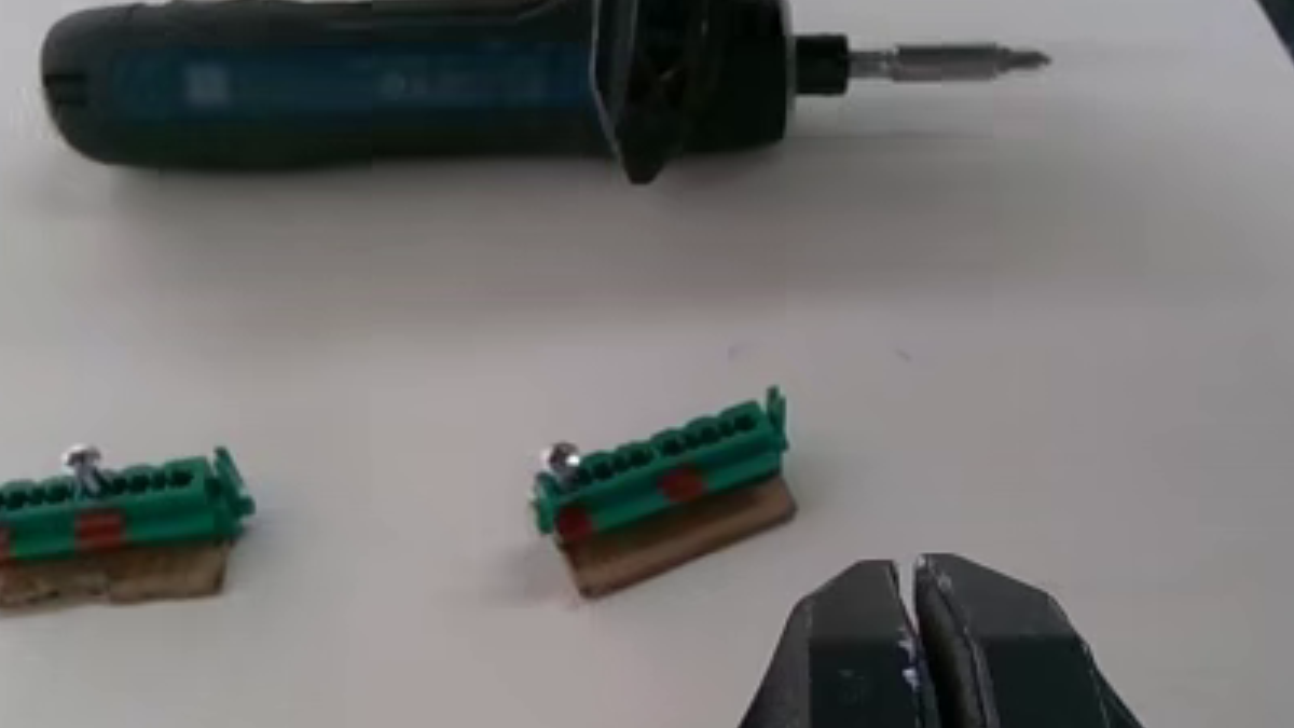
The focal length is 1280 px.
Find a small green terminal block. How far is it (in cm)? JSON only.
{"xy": [92, 509], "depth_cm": 21.8}
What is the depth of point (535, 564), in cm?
23.7
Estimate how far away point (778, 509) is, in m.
0.24
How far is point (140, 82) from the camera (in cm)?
29.9
